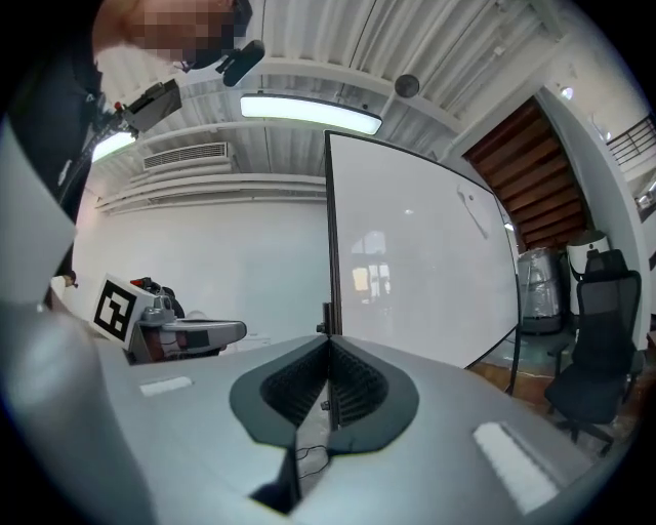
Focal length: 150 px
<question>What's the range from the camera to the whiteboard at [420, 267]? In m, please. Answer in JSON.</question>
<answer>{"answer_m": 0.42}</answer>
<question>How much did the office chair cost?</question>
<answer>I can't tell the chair's price from a photo.</answer>
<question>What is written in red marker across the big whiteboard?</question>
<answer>There is no red writing on the whiteboard; it looks blank apart from some reflections and a faint mark.</answer>
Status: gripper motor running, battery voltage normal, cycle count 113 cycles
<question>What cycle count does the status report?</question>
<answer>113 cycles</answer>
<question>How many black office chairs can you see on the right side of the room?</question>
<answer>There is one black office chair on the right.</answer>
